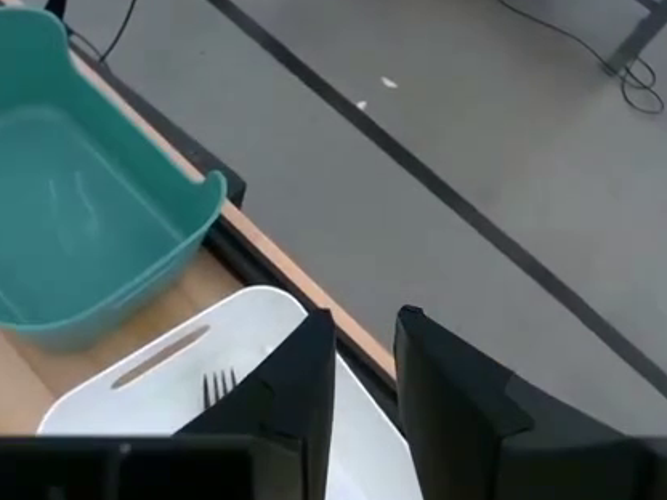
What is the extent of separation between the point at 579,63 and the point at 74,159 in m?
2.394

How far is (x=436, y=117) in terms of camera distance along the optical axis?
1803 mm

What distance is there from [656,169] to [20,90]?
227.4cm

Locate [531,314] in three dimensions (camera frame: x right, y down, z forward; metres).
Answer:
(0.569, 0.187, 1.514)

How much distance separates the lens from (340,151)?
5.218ft

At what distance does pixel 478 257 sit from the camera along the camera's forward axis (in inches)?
61.30

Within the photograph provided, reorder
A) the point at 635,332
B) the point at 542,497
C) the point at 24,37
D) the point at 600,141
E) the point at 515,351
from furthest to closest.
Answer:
the point at 600,141 > the point at 635,332 > the point at 515,351 > the point at 24,37 > the point at 542,497

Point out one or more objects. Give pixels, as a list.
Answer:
- fork [218, 387]

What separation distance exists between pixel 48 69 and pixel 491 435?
0.391 m

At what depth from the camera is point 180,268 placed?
318 millimetres

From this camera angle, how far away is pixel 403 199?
5.166 ft

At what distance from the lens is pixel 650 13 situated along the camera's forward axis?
2.170 m

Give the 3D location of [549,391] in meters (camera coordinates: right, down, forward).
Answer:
(0.574, 0.378, 1.404)

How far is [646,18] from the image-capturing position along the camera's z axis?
85.39 inches

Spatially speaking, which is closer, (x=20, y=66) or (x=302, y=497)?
(x=302, y=497)

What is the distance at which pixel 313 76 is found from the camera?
1.719 metres

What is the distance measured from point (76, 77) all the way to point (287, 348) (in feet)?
1.110

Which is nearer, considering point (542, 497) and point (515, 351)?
point (542, 497)
